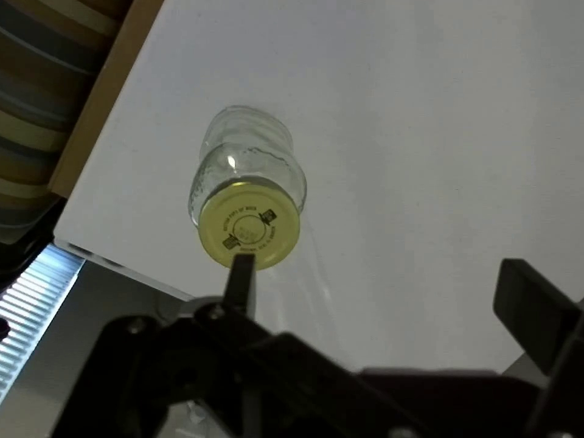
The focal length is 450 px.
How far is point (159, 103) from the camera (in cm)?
41.5
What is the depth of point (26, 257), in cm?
73.5
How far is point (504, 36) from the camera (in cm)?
42.1
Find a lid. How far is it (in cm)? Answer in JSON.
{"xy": [250, 216], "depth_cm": 27.9}
